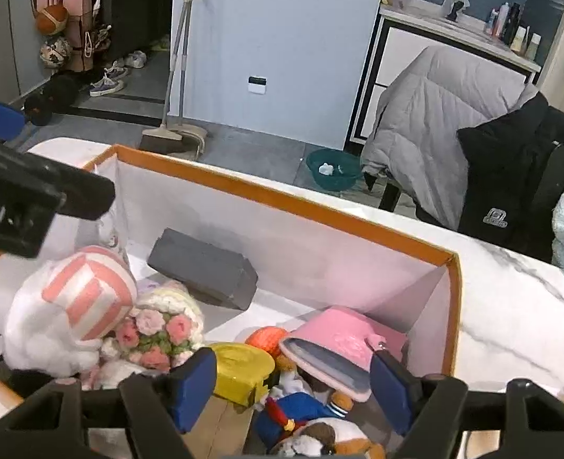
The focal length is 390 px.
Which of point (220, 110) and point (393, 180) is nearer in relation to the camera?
point (393, 180)

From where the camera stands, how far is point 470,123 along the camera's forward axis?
2.309ft

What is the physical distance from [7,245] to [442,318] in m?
0.250

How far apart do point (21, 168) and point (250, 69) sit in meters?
1.800

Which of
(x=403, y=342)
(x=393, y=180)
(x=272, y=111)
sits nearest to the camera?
(x=403, y=342)

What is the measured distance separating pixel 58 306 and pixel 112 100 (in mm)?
2399

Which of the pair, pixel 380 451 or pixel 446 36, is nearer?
pixel 380 451

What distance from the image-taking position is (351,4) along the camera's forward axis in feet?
4.748

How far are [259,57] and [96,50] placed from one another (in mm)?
1391

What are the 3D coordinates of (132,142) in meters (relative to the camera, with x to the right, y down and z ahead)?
(-0.758, -0.450, 1.877)

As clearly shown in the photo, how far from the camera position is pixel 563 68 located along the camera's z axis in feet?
4.201

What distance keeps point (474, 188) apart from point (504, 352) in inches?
17.74

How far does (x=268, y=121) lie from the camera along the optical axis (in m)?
1.903

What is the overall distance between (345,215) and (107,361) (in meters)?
0.193

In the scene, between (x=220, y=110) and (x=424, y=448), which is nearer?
(x=424, y=448)

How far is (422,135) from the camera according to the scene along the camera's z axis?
30.39 inches

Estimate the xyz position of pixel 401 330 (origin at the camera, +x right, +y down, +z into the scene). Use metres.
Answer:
(0.105, 0.088, 0.331)

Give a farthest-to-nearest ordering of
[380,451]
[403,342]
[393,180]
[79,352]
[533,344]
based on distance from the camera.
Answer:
[393,180] > [533,344] > [403,342] > [79,352] > [380,451]

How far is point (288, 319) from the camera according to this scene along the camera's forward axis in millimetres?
341

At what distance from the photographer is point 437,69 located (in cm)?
73.7

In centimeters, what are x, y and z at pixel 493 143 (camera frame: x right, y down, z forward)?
(39.2, -16.9, 65.2)

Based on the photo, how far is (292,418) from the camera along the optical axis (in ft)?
0.726

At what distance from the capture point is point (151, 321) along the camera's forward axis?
23.4 cm
